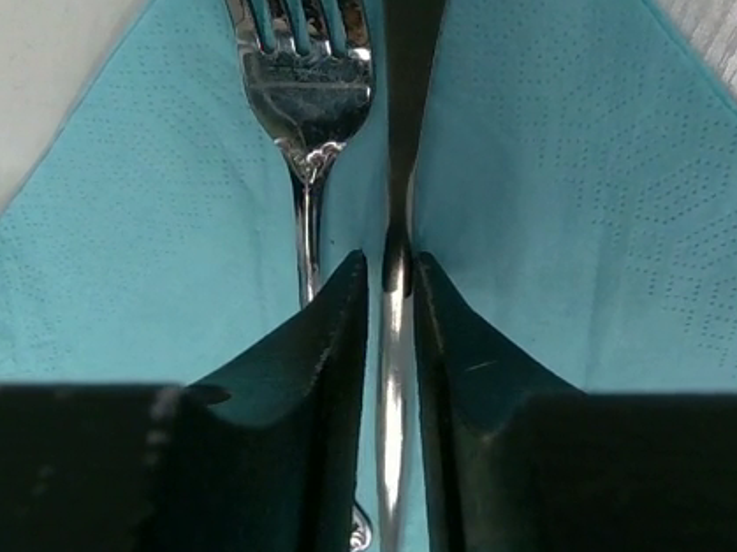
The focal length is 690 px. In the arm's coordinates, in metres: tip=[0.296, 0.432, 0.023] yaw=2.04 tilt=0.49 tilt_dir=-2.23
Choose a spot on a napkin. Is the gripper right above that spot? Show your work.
Napkin: pixel (607, 206)
Where the gripper would land: (389, 264)
Error right in the picture ≈ 0.044 m
Error up in the picture ≈ 0.018 m
Picture right, in the arm's axes = (cos(yaw), sin(yaw)) = (cos(2.04), sin(2.04)) = (-0.452, 0.892)
Picture up, in the arm's axes = (-sin(yaw), cos(yaw)) = (-0.892, -0.452)
Move = error right × picture right + error up × picture up = 0.044 × (-0.452, 0.892) + 0.018 × (-0.892, -0.452) = (-0.036, 0.031) m
New position = tip + move = (0.296, 0.432) + (-0.036, 0.031) = (0.260, 0.463) m
Length of the move = √((-0.036)² + 0.031²) = 0.048 m
Lined up (within 0.02 m)? 0.048 ≥ 0.02, so no
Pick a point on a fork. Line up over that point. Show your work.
Fork: pixel (310, 90)
Where the gripper would land: (389, 264)
Error right in the picture ≈ -0.015 m
Error up in the picture ≈ 0.040 m
Picture right, in the arm's axes = (cos(yaw), sin(yaw)) = (cos(2.04), sin(2.04)) = (-0.452, 0.892)
Picture up, in the arm's axes = (-sin(yaw), cos(yaw)) = (-0.892, -0.452)
Move = error right × picture right + error up × picture up = -0.015 × (-0.452, 0.892) + 0.040 × (-0.892, -0.452) = (-0.029, -0.031) m
New position = tip + move = (0.296, 0.432) + (-0.029, -0.031) = (0.267, 0.401) m
Length of the move = √((-0.029)² + (-0.031)²) = 0.042 m
Lined up before moving (within 0.02 m)? 0.042 ≥ 0.02, so no
